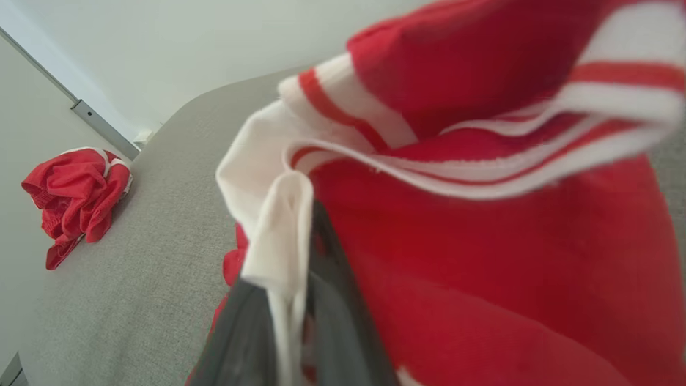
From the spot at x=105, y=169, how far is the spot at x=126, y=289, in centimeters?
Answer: 18.4
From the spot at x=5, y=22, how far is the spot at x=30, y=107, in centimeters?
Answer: 21.6
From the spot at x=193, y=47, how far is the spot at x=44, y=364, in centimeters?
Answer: 59.7
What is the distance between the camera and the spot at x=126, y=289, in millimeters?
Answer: 334
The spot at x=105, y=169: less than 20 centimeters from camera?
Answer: No.
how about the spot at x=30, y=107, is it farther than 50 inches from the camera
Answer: No.
